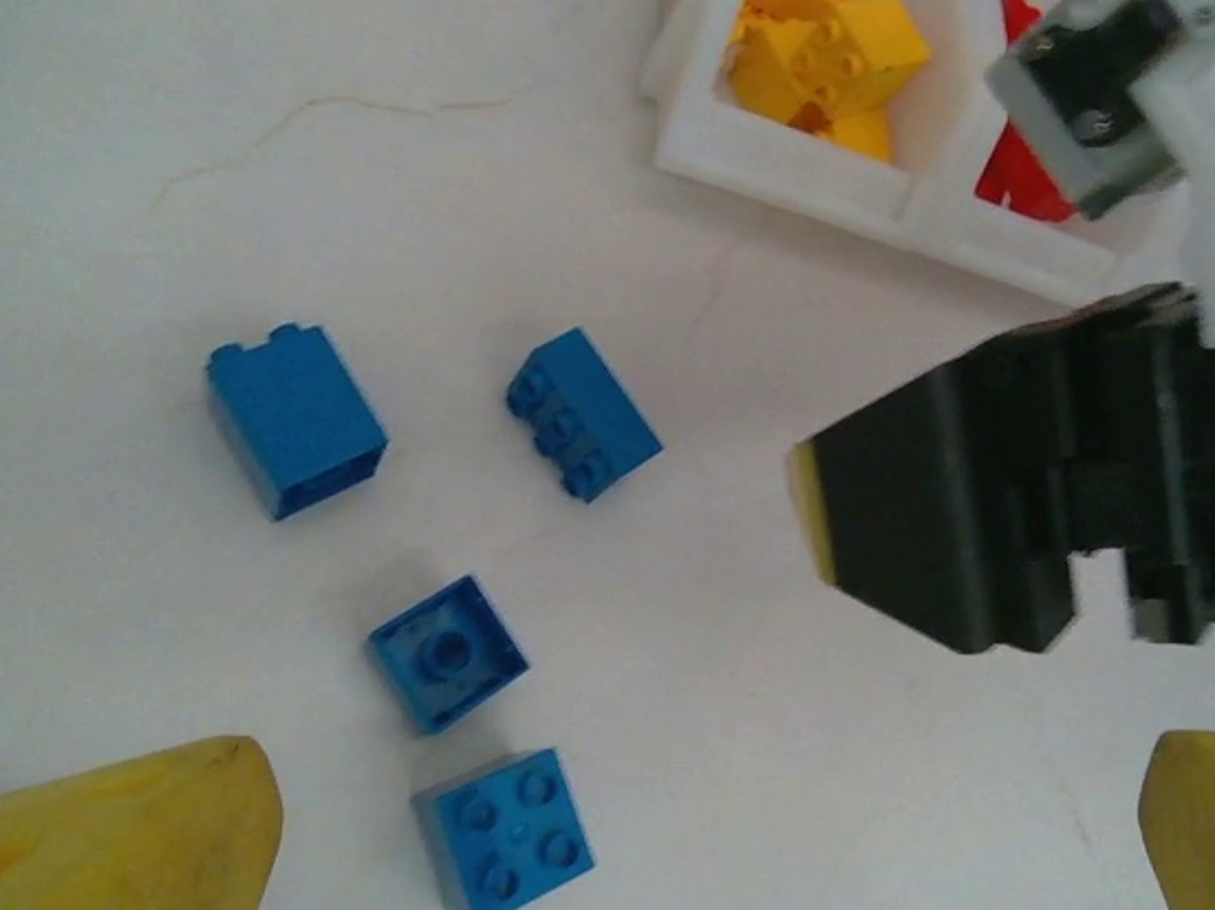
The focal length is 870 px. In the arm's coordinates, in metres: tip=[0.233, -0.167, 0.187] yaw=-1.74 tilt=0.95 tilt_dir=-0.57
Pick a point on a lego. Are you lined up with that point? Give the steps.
Lego: at (503, 833)
Where the gripper would land if lowered straight down: (434, 804)
Error right in the image ≈ 0.016 m
Error up in the image ≈ -0.006 m
Image right, in the arm's axes = (cos(yaw), sin(yaw)) = (cos(-1.74), sin(-1.74)) = (-0.168, -0.986)
Image up, in the arm's axes = (-sin(yaw), cos(yaw)) = (0.986, -0.168)
Move = error right × image right + error up × image up = 0.016 × (-0.168, -0.986) + (-0.006) × (0.986, -0.168) = (-0.009, -0.015) m
Goal = tip + move = (0.233, -0.167) + (-0.009, -0.015) = (0.224, -0.182) m
Length of the move = √((-0.009)² + (-0.015)²) = 0.017 m
Lined up (within 0.02 m)? 0.017 < 0.02, so yes
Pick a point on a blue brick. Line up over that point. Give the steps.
Blue brick: at (592, 430)
Where the gripper would land if lowered straight down: (434, 804)
Error right in the image ≈ 0.037 m
Error up in the image ≈ 0.107 m
Image right, in the arm's axes = (cos(yaw), sin(yaw)) = (cos(-1.74), sin(-1.74)) = (-0.168, -0.986)
Image up, in the arm's axes = (-sin(yaw), cos(yaw)) = (0.986, -0.168)
Move = error right × image right + error up × image up = 0.037 × (-0.168, -0.986) + 0.107 × (0.986, -0.168) = (0.099, -0.054) m
Goal = tip + move = (0.233, -0.167) + (0.099, -0.054) = (0.332, -0.221) m
Length of the move = √(0.099² + (-0.054)²) = 0.113 m
Lined up before moving (within 0.02 m)? 0.113 ≥ 0.02, so no
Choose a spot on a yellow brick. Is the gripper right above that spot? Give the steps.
Yellow brick: at (865, 49)
Where the gripper would land if lowered straight down: (434, 804)
Error right in the image ≈ 0.125 m
Error up in the image ≈ 0.269 m
Image right, in the arm's axes = (cos(yaw), sin(yaw)) = (cos(-1.74), sin(-1.74)) = (-0.168, -0.986)
Image up, in the arm's axes = (-sin(yaw), cos(yaw)) = (0.986, -0.168)
Move = error right × image right + error up × image up = 0.125 × (-0.168, -0.986) + 0.269 × (0.986, -0.168) = (0.244, -0.168) m
Goal = tip + move = (0.233, -0.167) + (0.244, -0.168) = (0.477, -0.335) m
Length of the move = √(0.244² + (-0.168)²) = 0.296 m
Lined up (within 0.02 m)? 0.296 ≥ 0.02, so no
